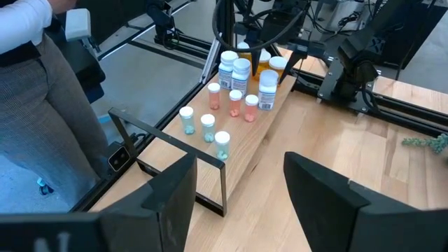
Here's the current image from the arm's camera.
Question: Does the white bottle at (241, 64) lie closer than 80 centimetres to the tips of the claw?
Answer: yes

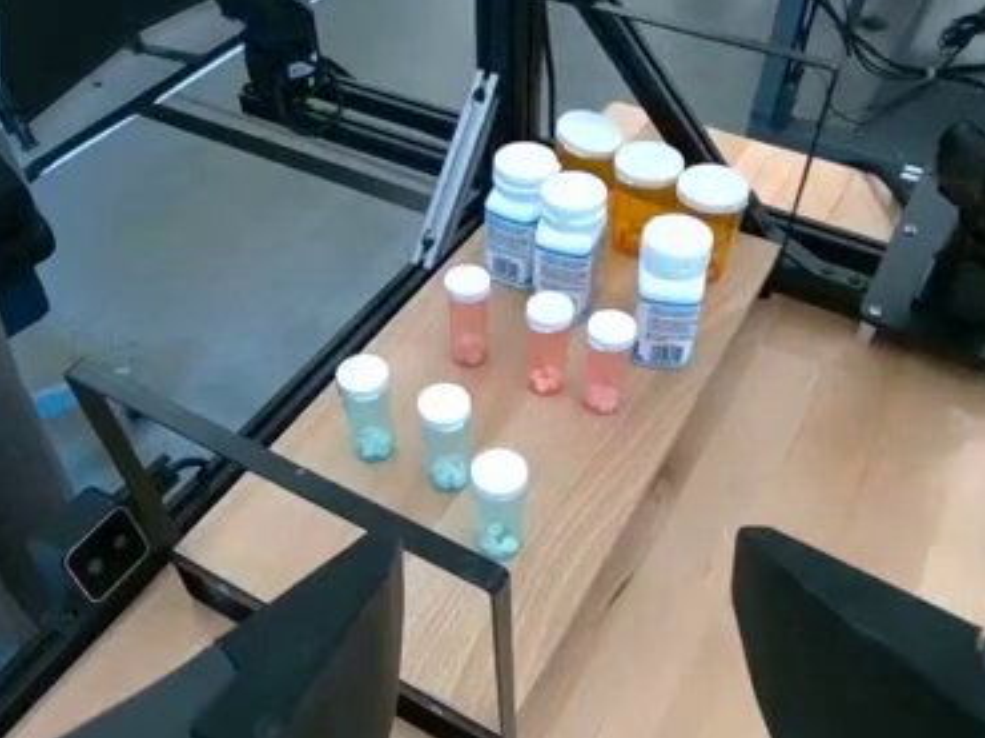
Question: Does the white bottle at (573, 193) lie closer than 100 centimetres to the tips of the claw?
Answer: yes

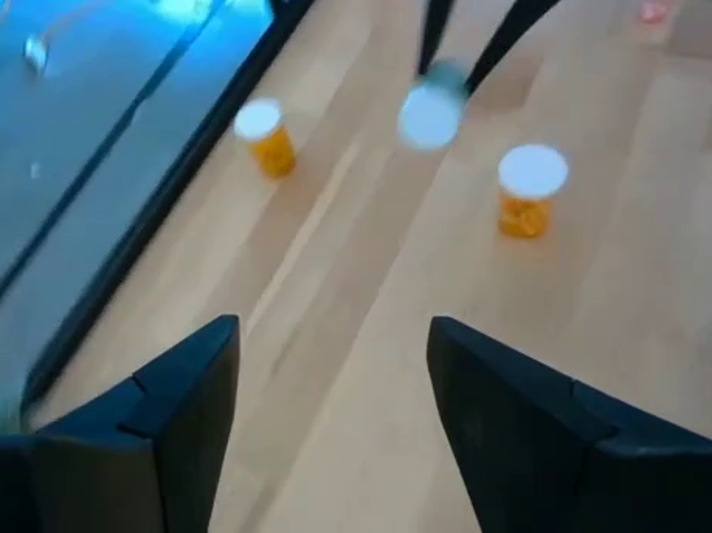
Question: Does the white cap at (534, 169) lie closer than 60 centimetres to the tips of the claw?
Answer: yes

